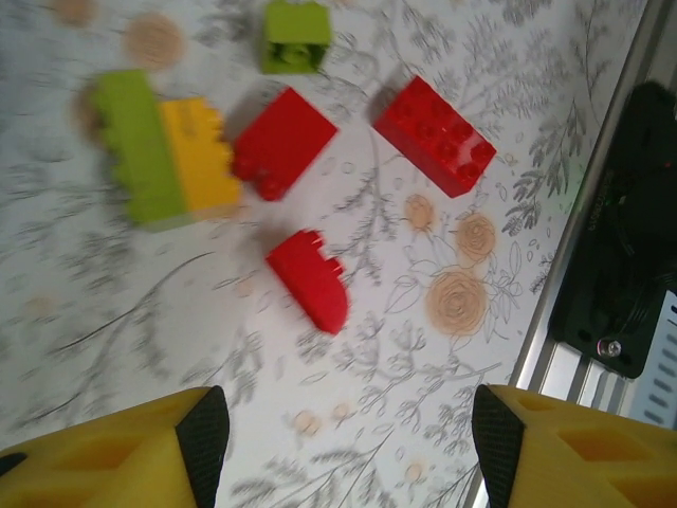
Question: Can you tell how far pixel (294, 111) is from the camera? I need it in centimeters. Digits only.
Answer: 18.7

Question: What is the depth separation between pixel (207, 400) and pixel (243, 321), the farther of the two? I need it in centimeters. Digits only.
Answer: 12.1

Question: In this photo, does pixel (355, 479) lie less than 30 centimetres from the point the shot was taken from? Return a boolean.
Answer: True

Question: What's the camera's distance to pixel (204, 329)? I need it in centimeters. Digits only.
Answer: 19.9

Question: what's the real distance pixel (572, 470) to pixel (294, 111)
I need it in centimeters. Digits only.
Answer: 17.0

